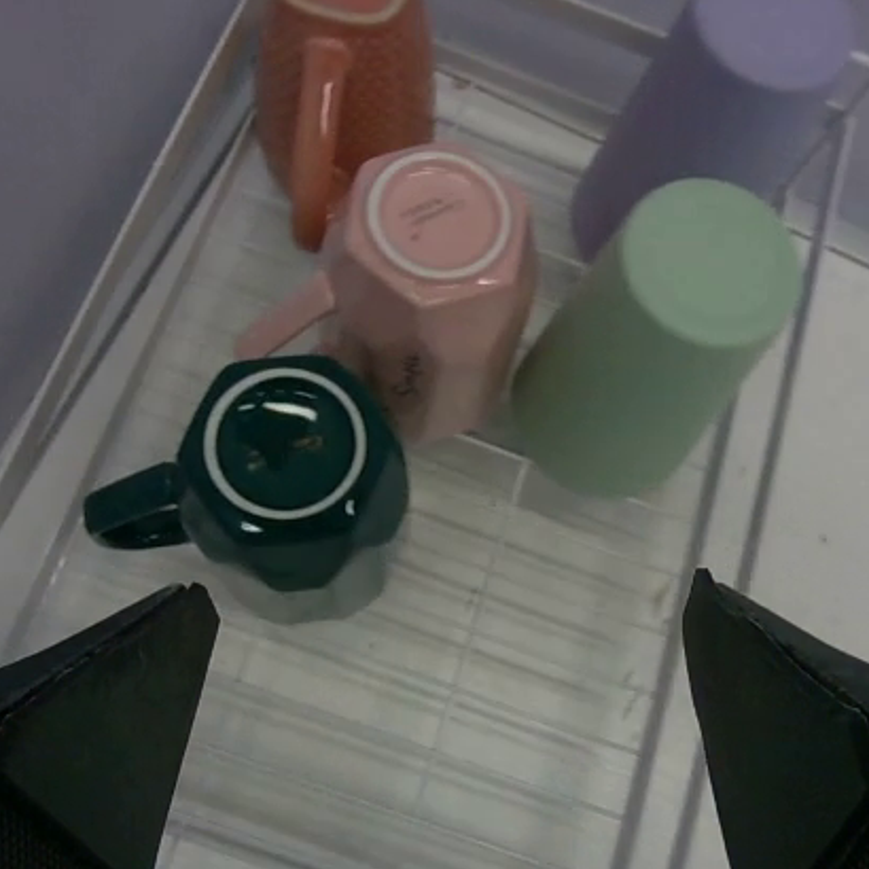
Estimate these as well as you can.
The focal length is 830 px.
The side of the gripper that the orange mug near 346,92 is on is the left.
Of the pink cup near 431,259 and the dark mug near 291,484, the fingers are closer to the dark mug.
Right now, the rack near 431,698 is 24 cm from the gripper tips.
